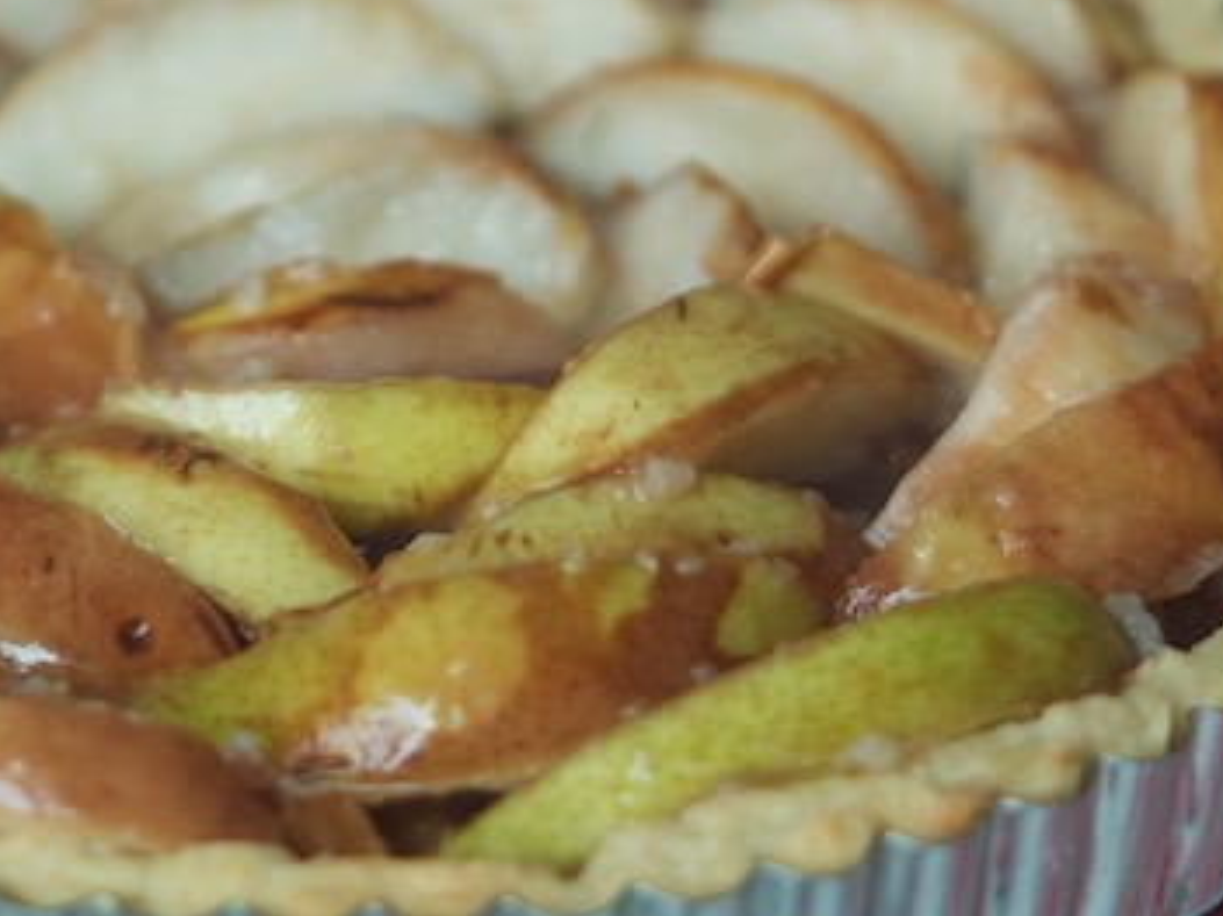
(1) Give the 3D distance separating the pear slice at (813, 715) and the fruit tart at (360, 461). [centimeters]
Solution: 6.7 cm
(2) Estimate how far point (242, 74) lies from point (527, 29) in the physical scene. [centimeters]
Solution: 4.3 cm
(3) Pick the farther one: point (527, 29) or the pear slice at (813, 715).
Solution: Point (527, 29)
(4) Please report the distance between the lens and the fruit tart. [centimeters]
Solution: 60.8 cm
